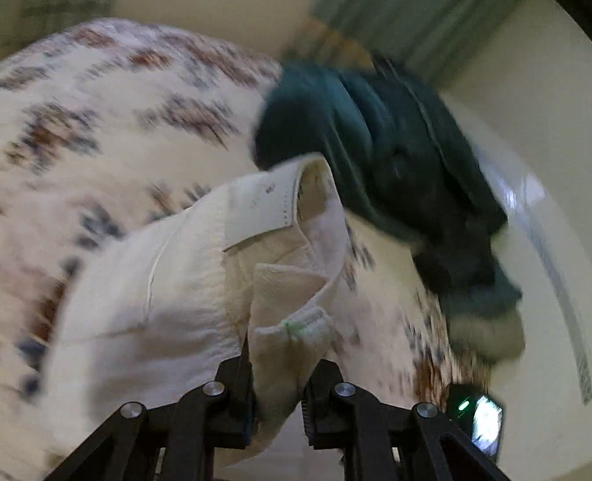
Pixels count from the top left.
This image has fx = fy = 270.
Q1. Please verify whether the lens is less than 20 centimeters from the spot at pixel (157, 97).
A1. No

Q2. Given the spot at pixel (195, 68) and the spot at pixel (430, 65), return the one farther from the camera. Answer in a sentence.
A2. The spot at pixel (430, 65) is the more distant one.

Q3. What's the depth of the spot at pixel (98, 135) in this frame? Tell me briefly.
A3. 33.8 centimeters or so.

